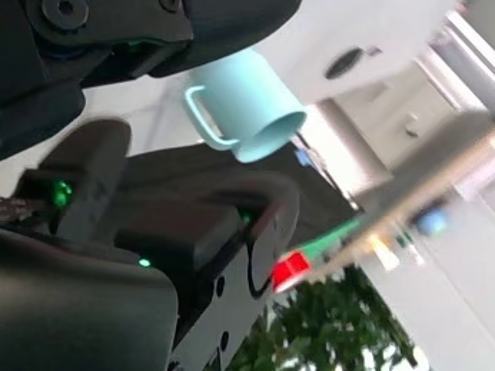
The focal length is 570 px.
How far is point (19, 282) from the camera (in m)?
0.067
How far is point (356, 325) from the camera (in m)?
4.167
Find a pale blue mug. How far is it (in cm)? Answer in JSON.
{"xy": [256, 115], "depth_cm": 48.0}
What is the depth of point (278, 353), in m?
4.003
